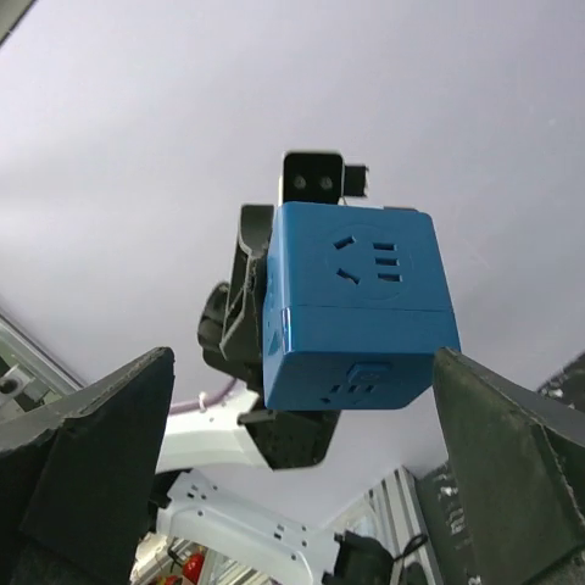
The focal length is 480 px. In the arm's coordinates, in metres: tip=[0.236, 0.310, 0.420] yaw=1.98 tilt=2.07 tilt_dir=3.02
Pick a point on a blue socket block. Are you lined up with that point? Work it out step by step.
Blue socket block: at (357, 317)
Spot straight below the gripper: (301, 359)
Offset right in the picture ≈ 0.022 m
Offset up in the picture ≈ 0.003 m
Picture right, in the arm's axes = (cos(yaw), sin(yaw)) = (cos(1.98), sin(1.98)) = (-0.398, 0.917)
Picture up, in the arm's axes = (-sin(yaw), cos(yaw)) = (-0.917, -0.398)
Move = offset right · picture right + offset up · picture up = 0.022 · (-0.398, 0.917) + 0.003 · (-0.917, -0.398) = (-0.012, 0.019) m
Target = tip + move = (0.236, 0.310) + (-0.012, 0.019) = (0.224, 0.329) m
Length of the move = √((-0.012)² + 0.019²) = 0.022 m
Lined up (within 0.02 m)? 0.022 ≥ 0.02, so no
